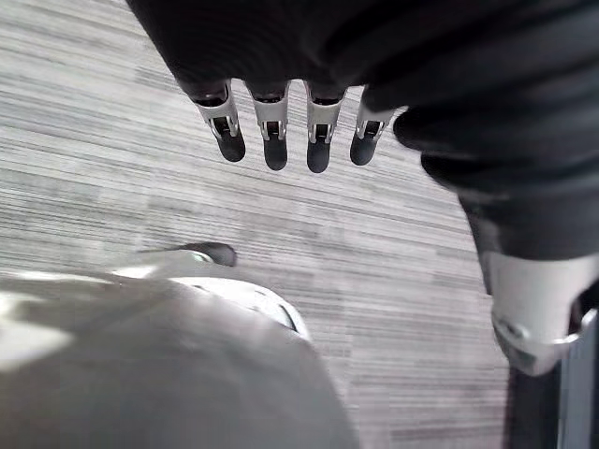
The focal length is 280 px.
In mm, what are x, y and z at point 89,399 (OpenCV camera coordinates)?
(-74, 57, 96)

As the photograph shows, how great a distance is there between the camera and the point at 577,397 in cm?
59.1

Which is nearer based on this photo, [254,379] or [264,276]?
[254,379]

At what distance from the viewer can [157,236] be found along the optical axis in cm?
53.2

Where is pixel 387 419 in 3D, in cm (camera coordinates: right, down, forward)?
(17.6, 41.1, 62.7)

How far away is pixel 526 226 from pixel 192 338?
140 millimetres

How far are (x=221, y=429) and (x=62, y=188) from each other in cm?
57.6

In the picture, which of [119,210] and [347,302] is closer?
[119,210]

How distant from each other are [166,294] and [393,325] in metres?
0.59

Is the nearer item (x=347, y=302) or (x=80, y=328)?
(x=80, y=328)

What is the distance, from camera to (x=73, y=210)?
497 mm

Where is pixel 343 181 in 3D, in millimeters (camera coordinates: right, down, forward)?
(83, -118, 654)

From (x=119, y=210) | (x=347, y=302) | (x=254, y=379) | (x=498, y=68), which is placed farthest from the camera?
(x=347, y=302)

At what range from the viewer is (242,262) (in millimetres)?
575

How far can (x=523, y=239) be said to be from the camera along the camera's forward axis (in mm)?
69

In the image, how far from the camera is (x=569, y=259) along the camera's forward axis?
0.220 feet

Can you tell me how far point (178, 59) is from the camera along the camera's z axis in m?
0.08

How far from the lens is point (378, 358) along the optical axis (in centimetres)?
63.6

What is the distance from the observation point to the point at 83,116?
512 mm

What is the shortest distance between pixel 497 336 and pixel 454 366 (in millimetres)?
713

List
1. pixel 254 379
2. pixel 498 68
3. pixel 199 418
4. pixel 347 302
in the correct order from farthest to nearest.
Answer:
pixel 347 302 > pixel 254 379 > pixel 199 418 > pixel 498 68

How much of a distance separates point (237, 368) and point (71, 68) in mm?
657
